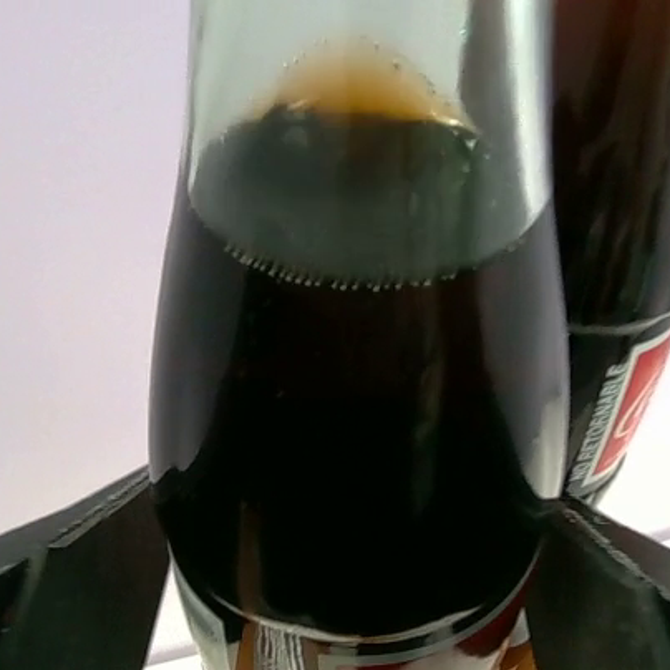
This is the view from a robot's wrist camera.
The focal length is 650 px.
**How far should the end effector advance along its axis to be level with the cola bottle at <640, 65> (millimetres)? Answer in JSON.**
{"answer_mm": 29}

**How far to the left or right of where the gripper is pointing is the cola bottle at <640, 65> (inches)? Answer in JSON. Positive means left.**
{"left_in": -2.0}

